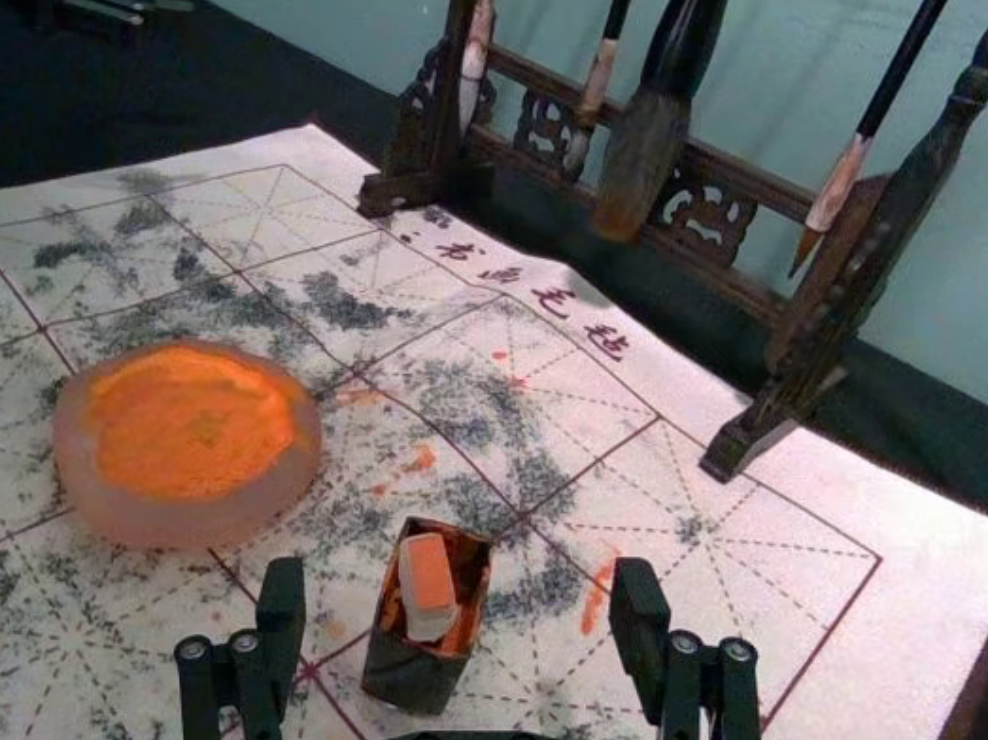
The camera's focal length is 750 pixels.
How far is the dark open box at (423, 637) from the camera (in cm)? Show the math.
Physical size ≈ 5.4 cm
Edge pixels: (405, 711), (451, 526)
Size in the image = √((451 − 405)² + (711 − 526)²) = 191 px
Distance from the camera = focal length × physical size / size in the image = 750 × 5.4 / 191 = 21.2 cm
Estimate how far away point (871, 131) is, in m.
0.264
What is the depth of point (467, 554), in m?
0.218
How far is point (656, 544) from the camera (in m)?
0.276
